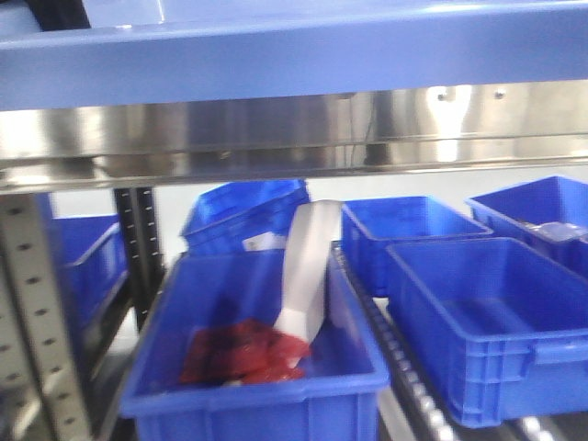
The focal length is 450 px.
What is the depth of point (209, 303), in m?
1.049
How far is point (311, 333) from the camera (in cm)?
99.8
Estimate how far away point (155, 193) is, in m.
1.280
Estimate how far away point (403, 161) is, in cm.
47.5
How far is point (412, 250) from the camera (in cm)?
109.2
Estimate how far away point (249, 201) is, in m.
1.470
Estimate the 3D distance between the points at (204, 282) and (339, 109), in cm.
70.6
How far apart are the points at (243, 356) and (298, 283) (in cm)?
22.0
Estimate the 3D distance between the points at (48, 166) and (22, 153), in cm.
3.2
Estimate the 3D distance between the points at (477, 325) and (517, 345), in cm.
32.4
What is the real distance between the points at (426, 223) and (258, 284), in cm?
73.7
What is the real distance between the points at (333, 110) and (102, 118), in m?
0.213
